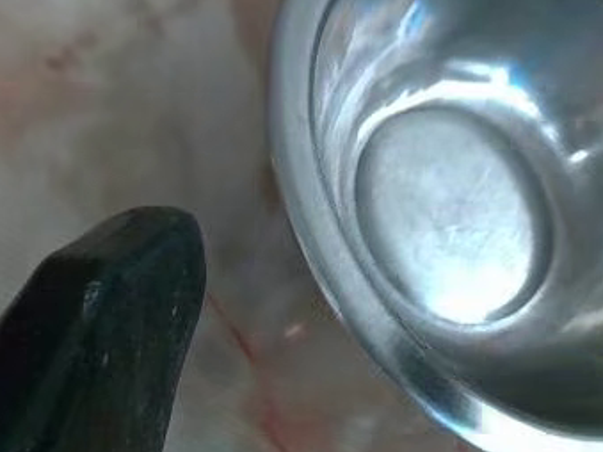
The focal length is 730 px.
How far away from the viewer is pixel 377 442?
14.9 cm

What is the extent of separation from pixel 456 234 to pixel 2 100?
0.10 m

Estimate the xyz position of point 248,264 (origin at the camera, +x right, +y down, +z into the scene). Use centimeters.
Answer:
(-1.1, 0.8, 15.1)

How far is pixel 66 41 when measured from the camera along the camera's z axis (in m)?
0.15

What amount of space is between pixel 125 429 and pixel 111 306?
0.01 meters

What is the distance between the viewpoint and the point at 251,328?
147 millimetres

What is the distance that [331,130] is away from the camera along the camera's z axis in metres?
0.16

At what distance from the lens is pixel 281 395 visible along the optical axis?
14.5 centimetres

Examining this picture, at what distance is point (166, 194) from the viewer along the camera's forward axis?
15.1cm

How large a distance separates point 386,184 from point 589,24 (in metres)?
0.06

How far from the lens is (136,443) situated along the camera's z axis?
81mm

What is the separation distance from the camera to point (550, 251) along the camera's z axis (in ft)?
0.58

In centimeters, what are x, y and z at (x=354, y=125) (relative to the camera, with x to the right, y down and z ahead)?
(1.2, -2.3, 16.3)

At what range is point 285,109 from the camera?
118 millimetres

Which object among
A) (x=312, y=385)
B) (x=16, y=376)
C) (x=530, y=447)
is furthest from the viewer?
(x=312, y=385)

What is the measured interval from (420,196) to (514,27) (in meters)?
0.05

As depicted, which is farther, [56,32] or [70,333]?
[56,32]

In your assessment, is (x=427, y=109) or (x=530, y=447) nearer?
(x=530, y=447)

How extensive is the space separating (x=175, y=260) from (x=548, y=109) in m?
0.12

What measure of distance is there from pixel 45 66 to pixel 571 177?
125 millimetres

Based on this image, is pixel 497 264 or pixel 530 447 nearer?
pixel 530 447

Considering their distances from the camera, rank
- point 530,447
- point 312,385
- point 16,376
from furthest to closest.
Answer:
1. point 312,385
2. point 530,447
3. point 16,376

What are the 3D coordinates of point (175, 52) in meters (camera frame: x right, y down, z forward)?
(-0.028, -0.039, 0.163)
